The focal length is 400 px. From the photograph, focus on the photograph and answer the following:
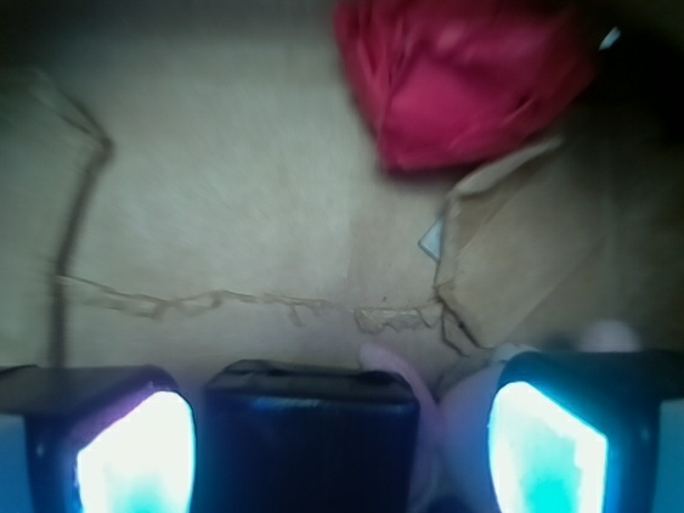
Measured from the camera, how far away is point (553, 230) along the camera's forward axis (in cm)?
12.1

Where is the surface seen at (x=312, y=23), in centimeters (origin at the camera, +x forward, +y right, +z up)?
(11.6, -0.8, 6.9)

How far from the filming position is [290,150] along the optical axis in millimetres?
117

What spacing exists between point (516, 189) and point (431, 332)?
0.05 metres

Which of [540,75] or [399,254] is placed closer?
[540,75]

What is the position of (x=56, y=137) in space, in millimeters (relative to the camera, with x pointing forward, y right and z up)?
(109, -83, 34)

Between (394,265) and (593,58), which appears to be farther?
(394,265)

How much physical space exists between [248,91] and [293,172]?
0.091 feet

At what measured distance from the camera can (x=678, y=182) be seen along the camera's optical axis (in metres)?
0.11

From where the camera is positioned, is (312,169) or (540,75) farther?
(312,169)

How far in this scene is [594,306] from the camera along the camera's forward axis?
11.9cm

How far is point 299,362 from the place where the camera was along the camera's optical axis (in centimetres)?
11.2

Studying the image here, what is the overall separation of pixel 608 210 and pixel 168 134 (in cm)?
13.4

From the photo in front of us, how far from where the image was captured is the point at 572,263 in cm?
12.1

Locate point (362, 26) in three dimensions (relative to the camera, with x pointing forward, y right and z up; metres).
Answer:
(0.098, 0.005, 0.057)

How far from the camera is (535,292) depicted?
119mm

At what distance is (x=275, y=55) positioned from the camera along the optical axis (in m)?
0.12

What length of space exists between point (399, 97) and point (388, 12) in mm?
22

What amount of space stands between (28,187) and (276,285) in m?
0.08

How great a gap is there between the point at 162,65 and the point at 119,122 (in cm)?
2.1

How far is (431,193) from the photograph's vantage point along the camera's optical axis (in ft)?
0.39
